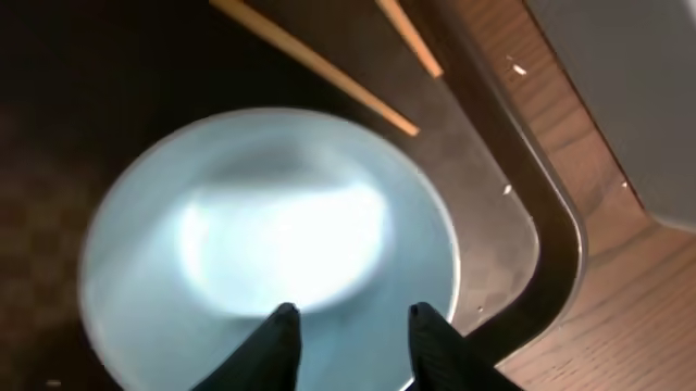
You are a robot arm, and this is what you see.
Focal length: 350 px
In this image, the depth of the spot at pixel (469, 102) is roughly 15 centimetres.
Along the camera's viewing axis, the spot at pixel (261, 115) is 13 centimetres out.
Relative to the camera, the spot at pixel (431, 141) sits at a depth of 15 centimetres.
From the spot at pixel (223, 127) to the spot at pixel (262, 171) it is 2 centimetres.
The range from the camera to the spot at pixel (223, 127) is 13 centimetres.
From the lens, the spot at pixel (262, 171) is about 14 centimetres away.
